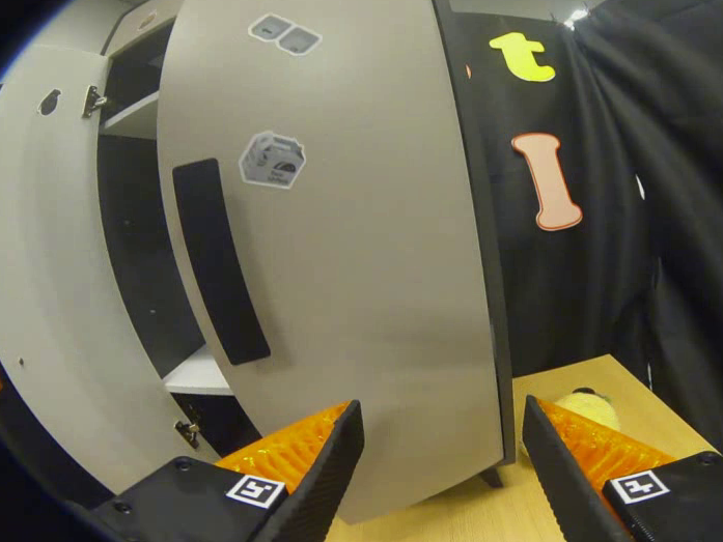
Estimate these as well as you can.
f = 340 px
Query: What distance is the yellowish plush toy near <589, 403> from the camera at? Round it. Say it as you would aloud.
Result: Sixteen inches
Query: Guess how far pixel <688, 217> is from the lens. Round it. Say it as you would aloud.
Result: Nineteen inches
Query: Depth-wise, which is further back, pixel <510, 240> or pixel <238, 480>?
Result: Pixel <510, 240>
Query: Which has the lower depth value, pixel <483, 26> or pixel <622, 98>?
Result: Pixel <622, 98>
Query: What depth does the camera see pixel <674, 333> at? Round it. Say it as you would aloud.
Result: Twenty-two inches
